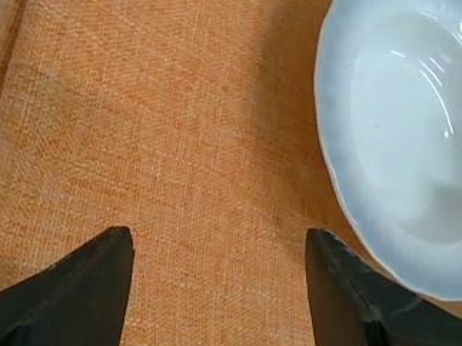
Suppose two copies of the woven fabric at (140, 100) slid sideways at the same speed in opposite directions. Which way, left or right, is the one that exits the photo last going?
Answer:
right
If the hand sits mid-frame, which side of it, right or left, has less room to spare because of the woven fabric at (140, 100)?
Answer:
left
